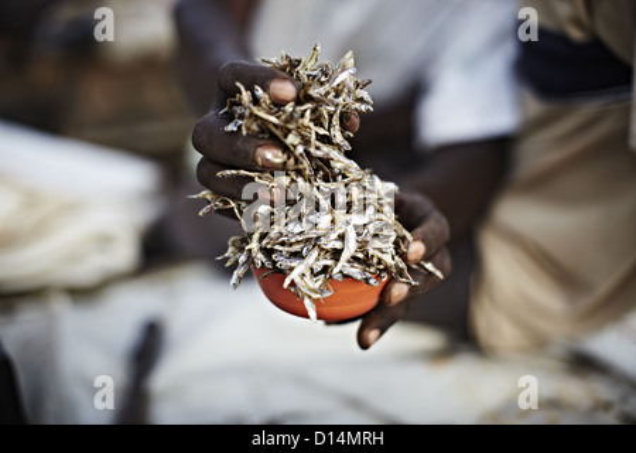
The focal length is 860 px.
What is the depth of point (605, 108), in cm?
99.9
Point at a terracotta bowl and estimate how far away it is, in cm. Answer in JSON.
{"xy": [331, 306], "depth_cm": 69.5}
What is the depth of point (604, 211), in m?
1.01
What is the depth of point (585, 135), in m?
1.02
